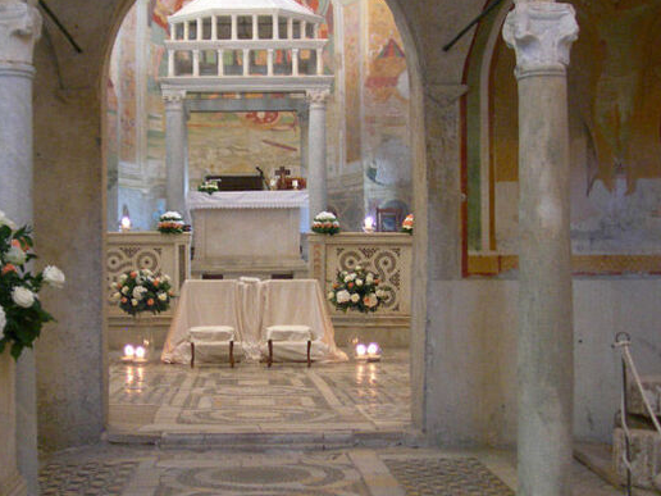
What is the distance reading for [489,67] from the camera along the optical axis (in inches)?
379

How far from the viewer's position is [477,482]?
796 cm

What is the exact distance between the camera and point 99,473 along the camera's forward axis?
8152 millimetres

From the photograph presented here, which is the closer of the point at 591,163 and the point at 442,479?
the point at 442,479

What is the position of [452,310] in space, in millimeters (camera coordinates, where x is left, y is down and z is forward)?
(-1108, 573, 9498)

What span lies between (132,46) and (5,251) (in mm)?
21567

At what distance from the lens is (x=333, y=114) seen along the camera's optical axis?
27.1m

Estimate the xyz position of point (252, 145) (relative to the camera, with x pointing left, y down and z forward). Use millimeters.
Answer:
(2224, -2928, 29617)

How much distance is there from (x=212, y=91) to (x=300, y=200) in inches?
285

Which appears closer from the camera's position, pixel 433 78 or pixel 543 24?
pixel 543 24

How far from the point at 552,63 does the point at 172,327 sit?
9.87m

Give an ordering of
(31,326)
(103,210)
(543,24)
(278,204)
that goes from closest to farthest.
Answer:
(31,326) → (543,24) → (103,210) → (278,204)

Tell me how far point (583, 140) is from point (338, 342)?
8.80 meters

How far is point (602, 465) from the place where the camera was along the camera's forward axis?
26.8ft

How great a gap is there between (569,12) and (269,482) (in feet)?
13.2

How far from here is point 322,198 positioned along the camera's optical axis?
2356cm

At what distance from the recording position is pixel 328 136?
27.2 meters

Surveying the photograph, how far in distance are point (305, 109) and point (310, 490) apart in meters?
17.8

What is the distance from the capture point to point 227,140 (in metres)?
29.5

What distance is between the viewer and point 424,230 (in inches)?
381

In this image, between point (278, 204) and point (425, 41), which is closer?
point (425, 41)

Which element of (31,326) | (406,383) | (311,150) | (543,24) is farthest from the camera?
(311,150)

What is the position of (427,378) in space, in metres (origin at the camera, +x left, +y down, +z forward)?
(-0.88, 1.19, 9.47)
